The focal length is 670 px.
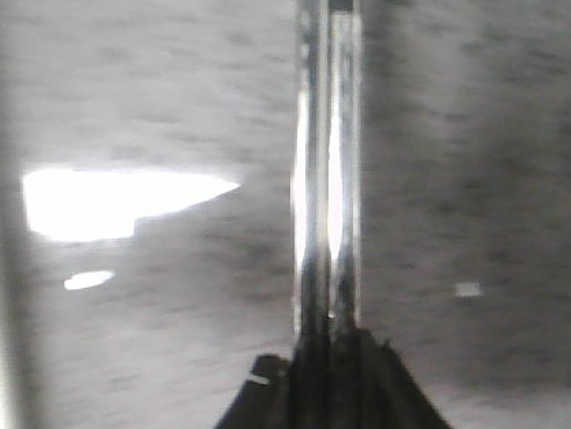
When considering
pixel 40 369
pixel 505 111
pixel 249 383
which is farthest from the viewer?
pixel 40 369

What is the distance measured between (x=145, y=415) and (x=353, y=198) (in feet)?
0.240

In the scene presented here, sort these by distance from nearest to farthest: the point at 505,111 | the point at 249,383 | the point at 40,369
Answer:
the point at 249,383
the point at 505,111
the point at 40,369

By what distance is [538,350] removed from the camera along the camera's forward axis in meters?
0.144

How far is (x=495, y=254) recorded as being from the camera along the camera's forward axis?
5.51 inches

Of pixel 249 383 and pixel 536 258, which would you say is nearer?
pixel 249 383

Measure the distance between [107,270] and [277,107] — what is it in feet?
0.169

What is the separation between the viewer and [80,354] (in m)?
0.154

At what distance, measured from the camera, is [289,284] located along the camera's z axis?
14.6cm

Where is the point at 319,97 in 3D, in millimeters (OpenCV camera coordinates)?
(6, -21, 120)

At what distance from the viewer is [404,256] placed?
142mm

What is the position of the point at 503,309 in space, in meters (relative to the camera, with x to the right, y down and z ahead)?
(0.047, 0.020, 0.143)

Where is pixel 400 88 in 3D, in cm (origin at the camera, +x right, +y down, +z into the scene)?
(2.3, -2.5, 13.3)

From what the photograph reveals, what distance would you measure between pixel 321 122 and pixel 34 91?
0.060 metres

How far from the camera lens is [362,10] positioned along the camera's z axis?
5.05 inches

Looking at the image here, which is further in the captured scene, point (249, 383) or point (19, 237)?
point (19, 237)

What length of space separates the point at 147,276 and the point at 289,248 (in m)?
0.032

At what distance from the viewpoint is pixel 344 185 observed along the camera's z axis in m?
0.122

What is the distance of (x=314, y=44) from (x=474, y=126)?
36mm

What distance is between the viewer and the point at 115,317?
15.1cm

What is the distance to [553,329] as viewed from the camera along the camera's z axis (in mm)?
143

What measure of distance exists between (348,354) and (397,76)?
55 mm
